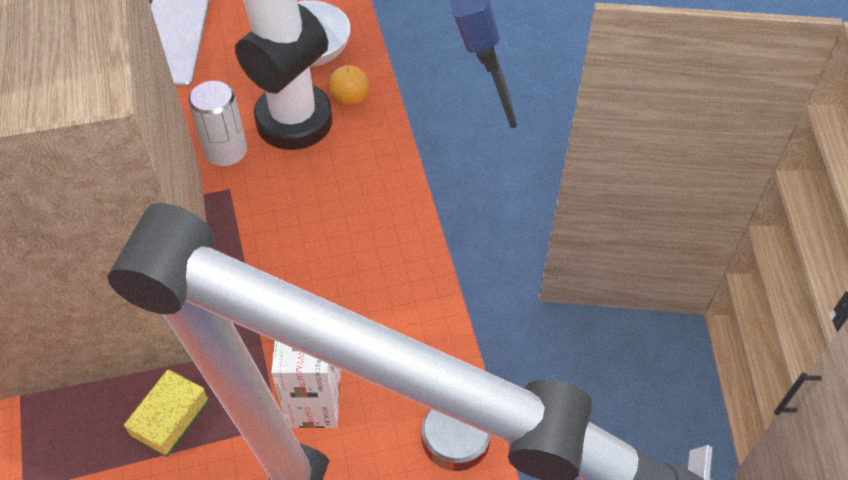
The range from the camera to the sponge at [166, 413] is 112 centimetres.
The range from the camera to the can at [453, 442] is 110 centimetres.
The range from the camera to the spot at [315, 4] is 154 centimetres.
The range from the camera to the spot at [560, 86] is 251 centimetres.
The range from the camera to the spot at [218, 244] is 131 centimetres.
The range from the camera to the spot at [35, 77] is 86 centimetres.
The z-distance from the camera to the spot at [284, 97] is 135 centimetres.
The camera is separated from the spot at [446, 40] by 261 centimetres.
